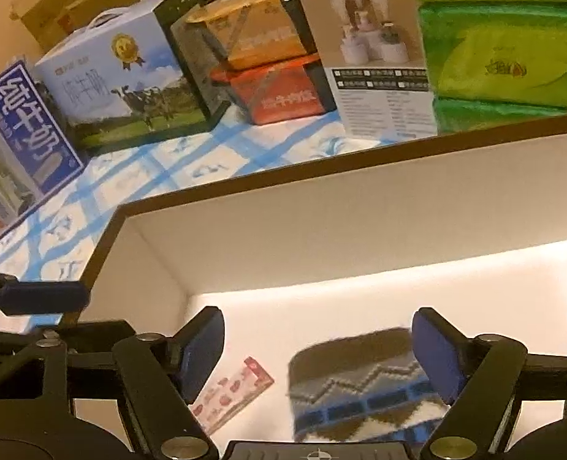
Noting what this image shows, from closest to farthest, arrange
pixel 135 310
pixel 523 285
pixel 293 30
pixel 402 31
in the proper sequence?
pixel 523 285
pixel 135 310
pixel 402 31
pixel 293 30

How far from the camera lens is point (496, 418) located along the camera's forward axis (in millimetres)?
63

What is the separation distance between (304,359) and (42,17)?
123.6 centimetres

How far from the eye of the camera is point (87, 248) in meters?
0.557

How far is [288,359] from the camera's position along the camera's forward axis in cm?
33.6

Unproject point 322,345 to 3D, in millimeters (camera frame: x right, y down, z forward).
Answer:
(26, 78, 304)

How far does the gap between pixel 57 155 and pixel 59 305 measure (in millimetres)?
558

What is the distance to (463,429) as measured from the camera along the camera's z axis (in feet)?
0.202

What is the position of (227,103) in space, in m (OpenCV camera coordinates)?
(-0.090, -0.198, 0.703)

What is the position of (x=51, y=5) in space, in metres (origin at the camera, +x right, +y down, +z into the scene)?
(-0.663, -0.612, 1.054)

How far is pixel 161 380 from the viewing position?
8.0 centimetres

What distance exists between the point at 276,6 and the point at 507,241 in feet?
1.169

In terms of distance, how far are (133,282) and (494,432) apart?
325mm

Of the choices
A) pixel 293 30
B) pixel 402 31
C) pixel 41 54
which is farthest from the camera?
pixel 41 54

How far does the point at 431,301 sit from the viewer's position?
0.324 metres

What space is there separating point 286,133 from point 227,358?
320 mm

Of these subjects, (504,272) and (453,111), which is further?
(453,111)

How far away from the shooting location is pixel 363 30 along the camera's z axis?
1.304 ft

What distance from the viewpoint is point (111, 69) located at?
62.3cm

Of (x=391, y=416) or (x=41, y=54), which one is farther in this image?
(x=41, y=54)

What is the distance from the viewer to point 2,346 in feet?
0.502

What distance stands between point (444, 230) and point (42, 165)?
0.659 metres

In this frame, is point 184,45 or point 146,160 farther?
point 146,160
